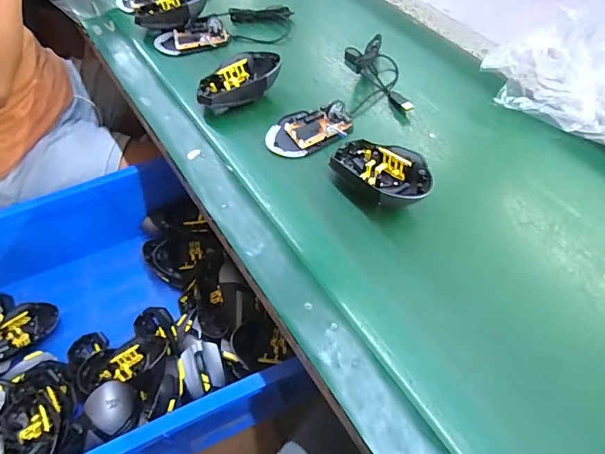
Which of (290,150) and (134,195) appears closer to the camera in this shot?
(290,150)

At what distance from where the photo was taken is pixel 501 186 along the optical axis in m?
0.476

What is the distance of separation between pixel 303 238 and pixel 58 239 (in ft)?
1.867

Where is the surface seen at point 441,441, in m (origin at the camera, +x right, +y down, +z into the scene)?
(0.110, 0.171, 0.330)

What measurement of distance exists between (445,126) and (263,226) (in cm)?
27.2

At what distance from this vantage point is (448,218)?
452 mm

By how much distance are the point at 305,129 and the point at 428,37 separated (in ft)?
0.917

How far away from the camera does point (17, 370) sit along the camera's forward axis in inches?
26.56

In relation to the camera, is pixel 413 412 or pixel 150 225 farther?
pixel 150 225

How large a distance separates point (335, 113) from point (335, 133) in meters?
0.025

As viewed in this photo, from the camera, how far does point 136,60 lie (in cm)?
61.8

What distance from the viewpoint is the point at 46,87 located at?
756 millimetres

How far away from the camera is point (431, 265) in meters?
0.425

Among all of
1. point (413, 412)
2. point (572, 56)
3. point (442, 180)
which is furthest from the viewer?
point (572, 56)

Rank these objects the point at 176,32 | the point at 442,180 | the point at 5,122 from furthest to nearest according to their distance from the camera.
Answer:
the point at 5,122, the point at 176,32, the point at 442,180

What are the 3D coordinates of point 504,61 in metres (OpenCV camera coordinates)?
(0.249, -0.204, 0.510)

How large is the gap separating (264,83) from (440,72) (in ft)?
0.816

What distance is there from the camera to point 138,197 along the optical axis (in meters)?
0.770

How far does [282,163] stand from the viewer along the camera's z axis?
50.3 centimetres

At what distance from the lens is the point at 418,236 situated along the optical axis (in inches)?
17.49

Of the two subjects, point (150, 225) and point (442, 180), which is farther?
point (150, 225)

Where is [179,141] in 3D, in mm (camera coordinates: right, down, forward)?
(-155, -107, 521)

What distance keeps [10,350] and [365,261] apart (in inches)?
25.52
